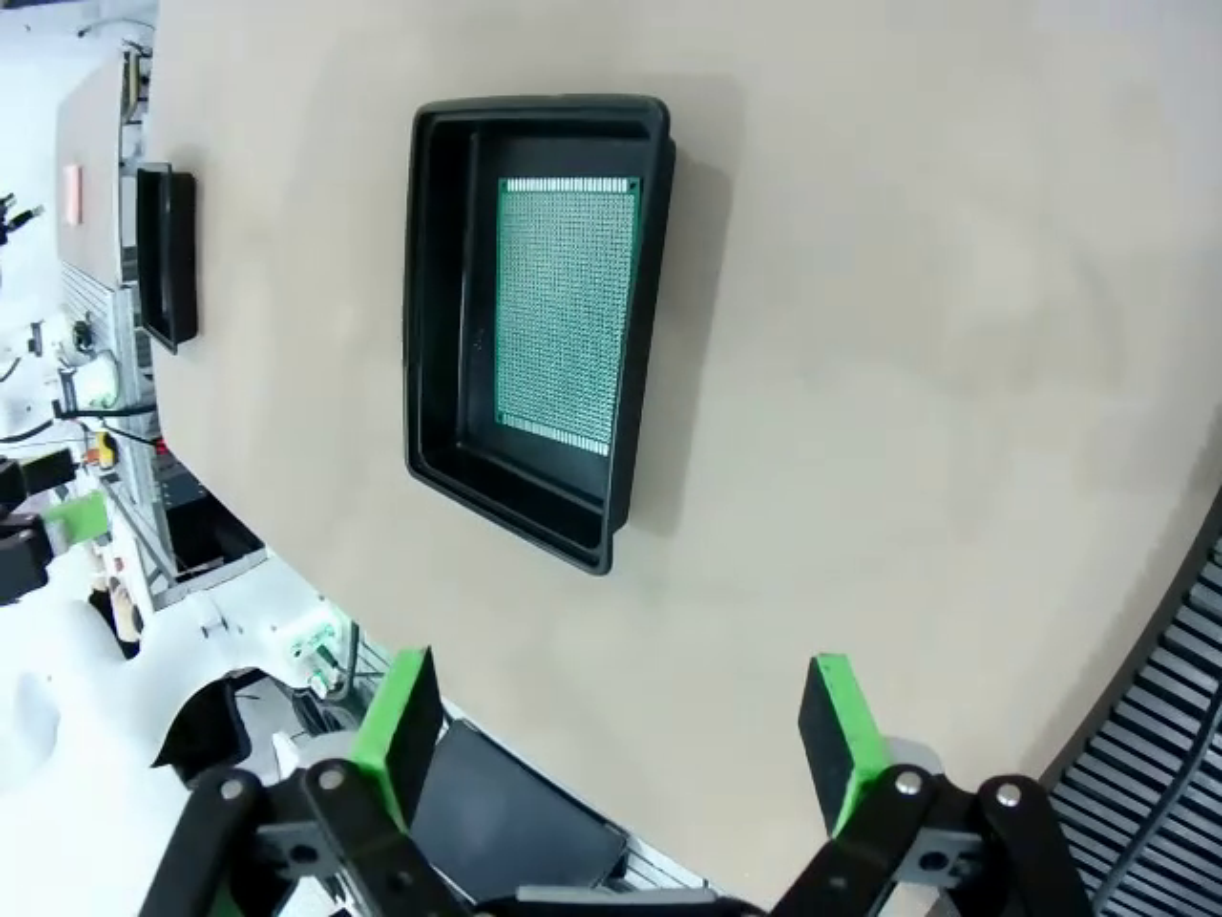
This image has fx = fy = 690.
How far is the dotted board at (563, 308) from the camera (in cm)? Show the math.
Real size ≈ 11.9 cm
Opposite edges: (558, 442), (569, 178)
Apparent size = √((569 - 558)² + (442 - 178)²) = 264 px
Distance from the camera = focal length · real size / apparent size = 690 · 11.9 / 264 = 31.1 cm
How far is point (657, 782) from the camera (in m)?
0.348
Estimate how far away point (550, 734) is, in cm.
39.4
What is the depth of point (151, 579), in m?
1.795
